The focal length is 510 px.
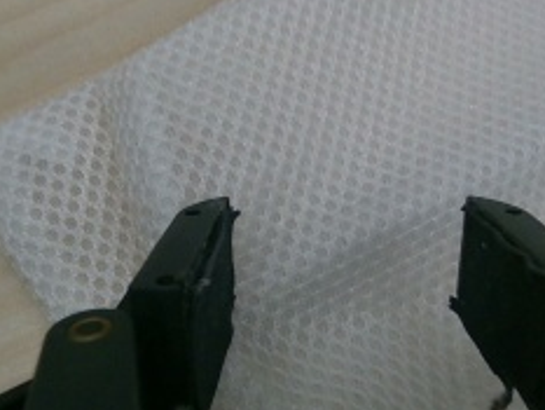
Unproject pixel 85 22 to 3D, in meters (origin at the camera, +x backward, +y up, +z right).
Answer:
(-0.156, 0.055, -0.056)

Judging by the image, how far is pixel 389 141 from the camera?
0.15m

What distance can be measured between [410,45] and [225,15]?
0.192ft

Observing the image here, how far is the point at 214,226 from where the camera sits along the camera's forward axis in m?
0.09

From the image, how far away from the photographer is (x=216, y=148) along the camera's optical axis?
14.4 cm

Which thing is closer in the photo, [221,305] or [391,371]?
[221,305]

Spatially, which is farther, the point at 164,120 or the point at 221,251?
the point at 164,120

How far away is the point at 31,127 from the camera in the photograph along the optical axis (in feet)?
0.47

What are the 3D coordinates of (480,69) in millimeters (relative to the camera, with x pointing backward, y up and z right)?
(-160, 44, 68)

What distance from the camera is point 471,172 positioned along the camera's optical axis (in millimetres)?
151

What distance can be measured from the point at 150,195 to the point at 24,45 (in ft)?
0.20

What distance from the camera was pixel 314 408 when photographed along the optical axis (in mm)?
130

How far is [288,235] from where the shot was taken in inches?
5.47

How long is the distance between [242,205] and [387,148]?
1.80 inches

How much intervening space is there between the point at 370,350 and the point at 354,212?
0.04 meters

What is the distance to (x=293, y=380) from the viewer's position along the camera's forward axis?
0.13 metres

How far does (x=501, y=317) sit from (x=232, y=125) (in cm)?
9.0

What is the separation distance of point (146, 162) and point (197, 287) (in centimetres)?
7.4

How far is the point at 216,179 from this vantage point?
142 millimetres

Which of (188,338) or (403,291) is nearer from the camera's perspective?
(188,338)

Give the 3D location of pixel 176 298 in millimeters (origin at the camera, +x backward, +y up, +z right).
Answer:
(-72, -13, -13)
